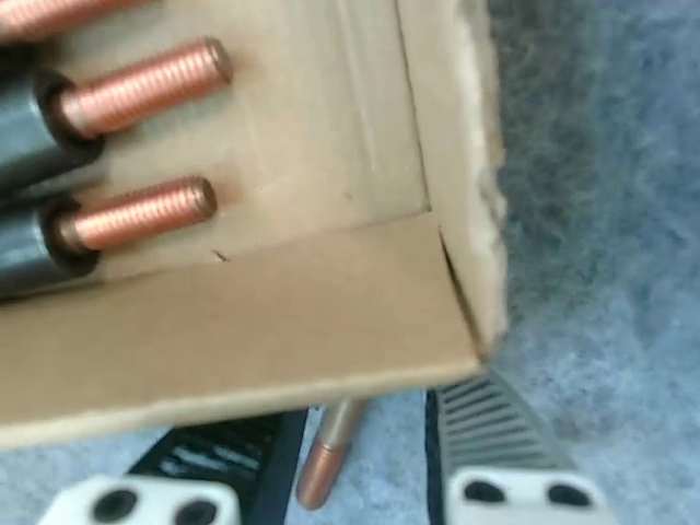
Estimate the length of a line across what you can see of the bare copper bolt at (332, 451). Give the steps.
True size ~ 1.0 cm
Edge pixels: (312, 443), (345, 457)
Size in the image = sqrt((345 - 312)**2 + (457 - 443)**2) = 36 px
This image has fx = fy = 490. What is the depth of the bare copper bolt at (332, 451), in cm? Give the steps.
Depth = focal length * true size / size in the image = 490 * 1.0 / 36 = 13.6 cm
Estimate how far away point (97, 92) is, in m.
0.108
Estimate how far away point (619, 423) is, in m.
0.140
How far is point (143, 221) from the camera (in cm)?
11.8
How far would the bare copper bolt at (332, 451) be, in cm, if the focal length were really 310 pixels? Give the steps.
Depth = focal length * true size / size in the image = 310 * 1.0 / 36 = 8.6 cm
